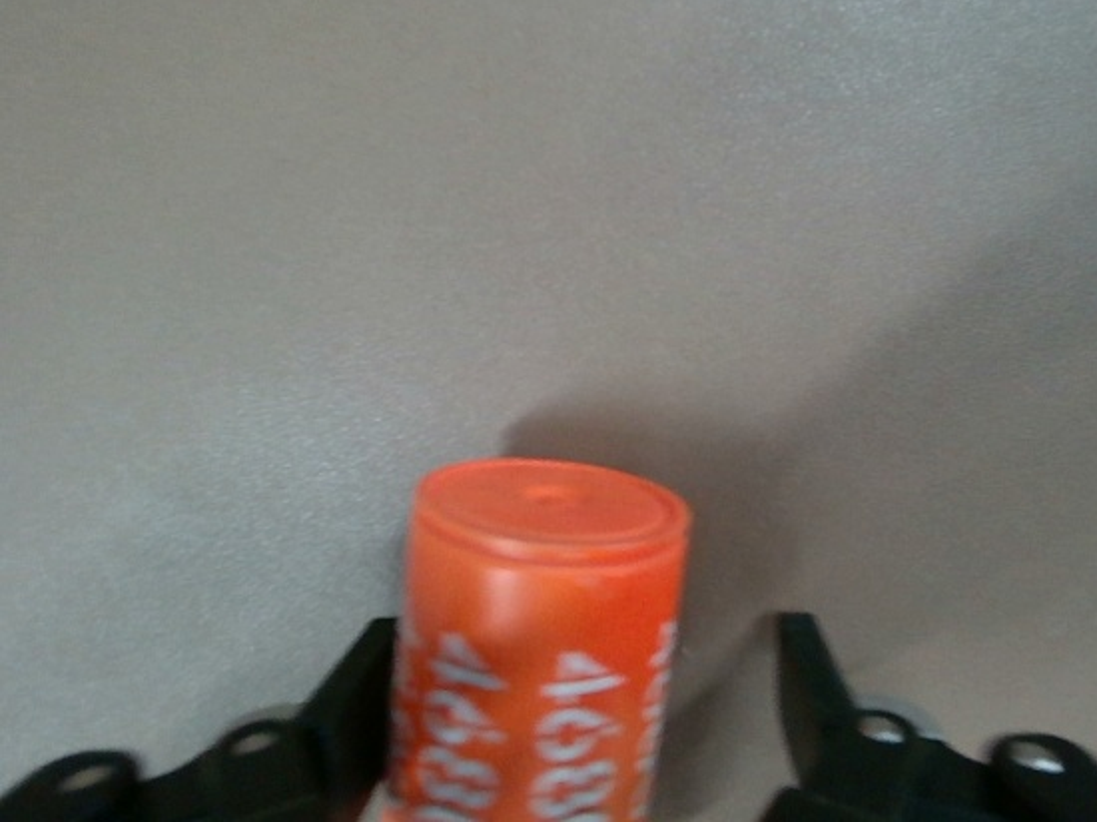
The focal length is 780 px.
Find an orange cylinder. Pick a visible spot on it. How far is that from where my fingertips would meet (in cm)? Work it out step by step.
Where the fingertips would meet: pixel (596, 644), depth ~ 16.4 cm
Orange cylinder: pixel (539, 623), depth ~ 10.2 cm
Forward = object depth - fingertip depth = 10.2 - 16.4 = -6.2 cm
Right of the fingertips ~ -0.4 cm
Down from the fingertips ~ -2.7 cm
Distance = sqrt(forward**2 + right**2 + down**2) = sqrt((-6.2)**2 + (-0.4)**2 + (-2.7)**2) = 6.8 cm
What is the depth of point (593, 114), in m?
0.144
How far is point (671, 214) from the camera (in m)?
0.145
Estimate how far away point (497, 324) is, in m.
0.148
